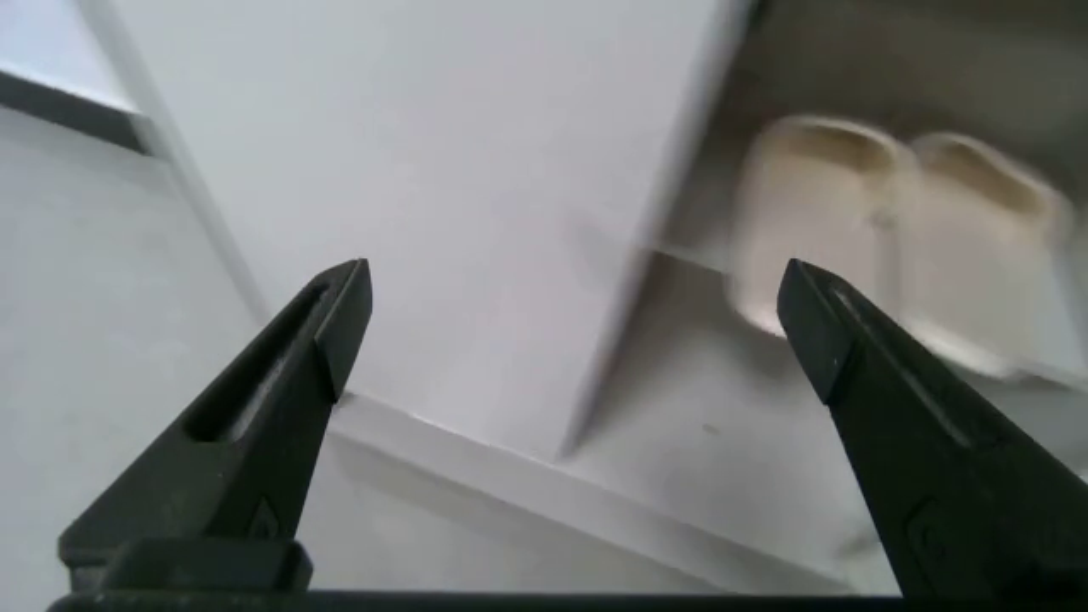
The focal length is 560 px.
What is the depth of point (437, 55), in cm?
21.8
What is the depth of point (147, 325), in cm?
68.7
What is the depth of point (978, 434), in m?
0.078
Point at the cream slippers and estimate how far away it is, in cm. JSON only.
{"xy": [901, 238], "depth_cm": 34.4}
